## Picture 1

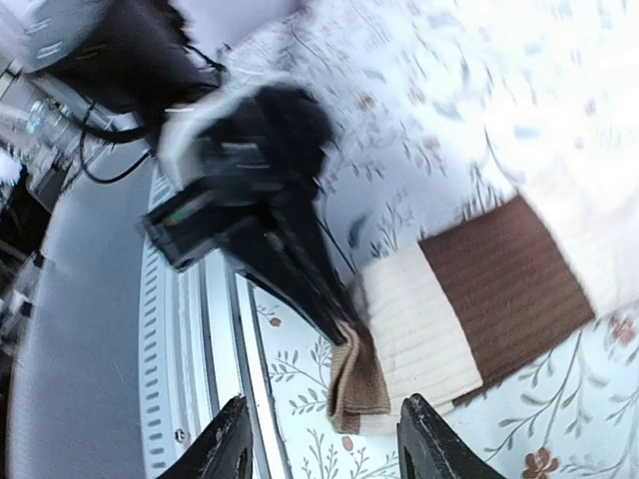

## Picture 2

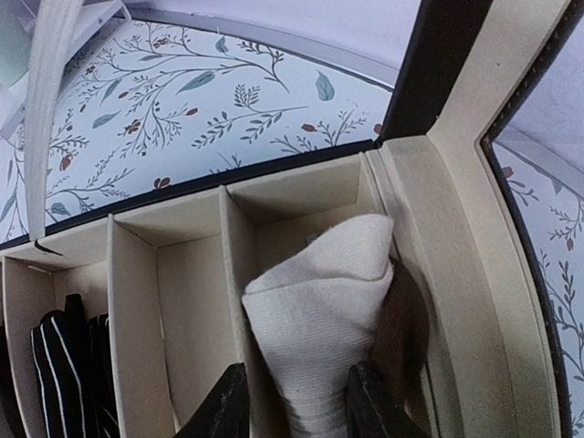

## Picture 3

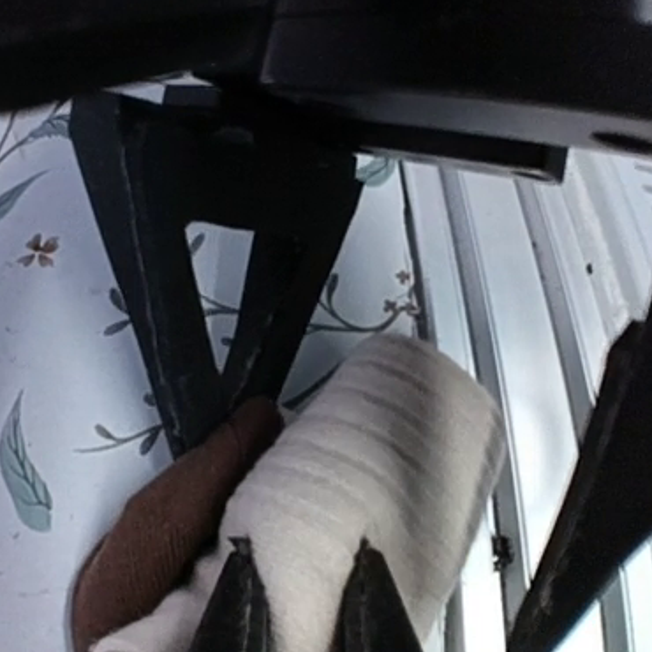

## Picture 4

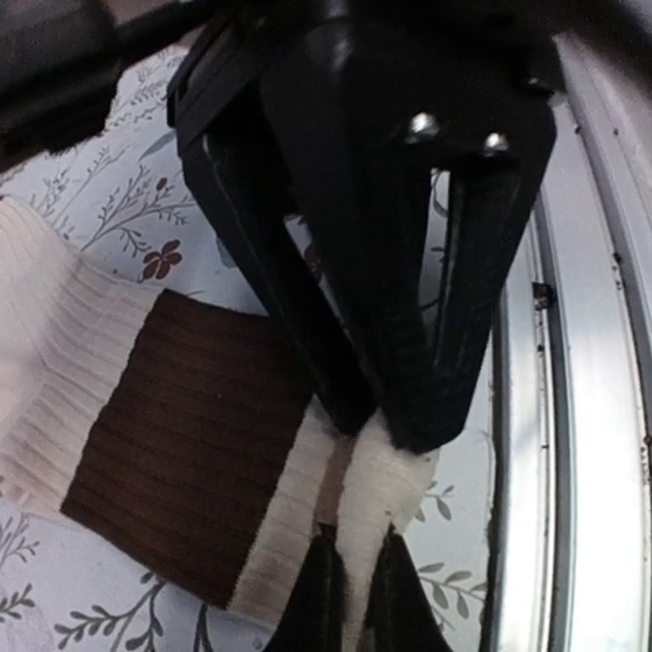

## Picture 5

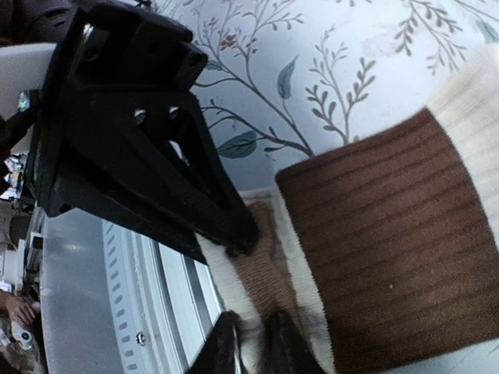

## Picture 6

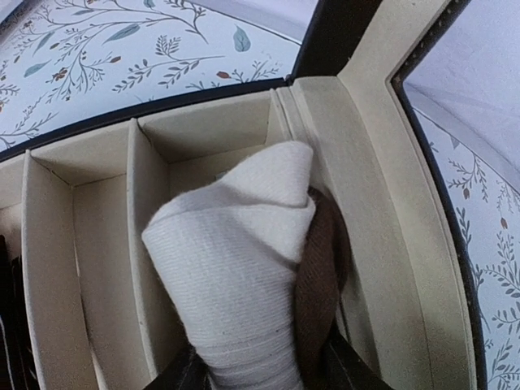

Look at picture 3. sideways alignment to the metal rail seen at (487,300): Right 2.0 inches.
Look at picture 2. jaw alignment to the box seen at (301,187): Right 0.1 inches; up 1.6 inches.
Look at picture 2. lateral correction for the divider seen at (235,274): Left.
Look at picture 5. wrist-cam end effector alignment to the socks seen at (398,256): Right 1.8 inches; up 1.4 inches.
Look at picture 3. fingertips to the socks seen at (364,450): 1.0 inches.
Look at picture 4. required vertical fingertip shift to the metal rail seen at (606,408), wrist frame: Up 0.6 inches.
